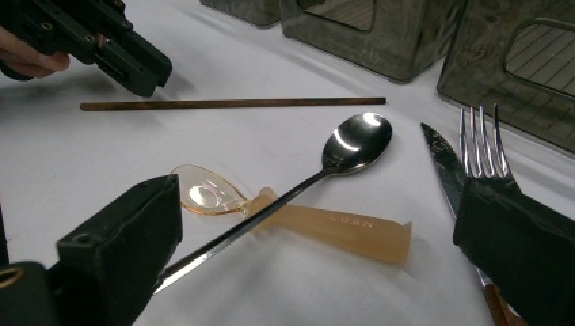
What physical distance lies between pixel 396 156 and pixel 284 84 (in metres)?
0.112

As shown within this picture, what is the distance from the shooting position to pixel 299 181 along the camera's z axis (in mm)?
172

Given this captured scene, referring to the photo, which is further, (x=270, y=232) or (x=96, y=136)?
(x=96, y=136)

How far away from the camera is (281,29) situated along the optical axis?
314mm

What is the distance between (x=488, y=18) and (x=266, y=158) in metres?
0.146

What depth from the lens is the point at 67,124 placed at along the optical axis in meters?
0.242

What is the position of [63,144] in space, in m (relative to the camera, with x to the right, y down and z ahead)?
(-0.172, -0.014, 0.224)

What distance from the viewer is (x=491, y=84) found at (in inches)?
6.87

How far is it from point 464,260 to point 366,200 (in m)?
0.051

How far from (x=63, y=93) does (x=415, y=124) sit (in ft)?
1.029

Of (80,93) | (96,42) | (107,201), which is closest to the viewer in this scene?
(107,201)

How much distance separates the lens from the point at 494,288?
0.116m

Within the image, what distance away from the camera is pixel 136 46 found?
22.3cm

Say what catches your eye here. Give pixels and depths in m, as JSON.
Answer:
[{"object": "amber plastic spoon", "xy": [299, 220], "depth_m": 0.146}, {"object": "chopstick", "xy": [229, 103], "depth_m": 0.231}, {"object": "metal spoon", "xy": [339, 152], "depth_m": 0.176}, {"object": "knife", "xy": [441, 162], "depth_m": 0.167}, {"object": "fork", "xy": [482, 146], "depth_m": 0.172}]

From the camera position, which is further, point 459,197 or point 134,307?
point 459,197

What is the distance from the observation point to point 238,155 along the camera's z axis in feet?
0.633

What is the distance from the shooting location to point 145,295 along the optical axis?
6.6 cm

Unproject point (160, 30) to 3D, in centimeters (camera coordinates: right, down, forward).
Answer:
(-15.3, -16.0, 35.4)
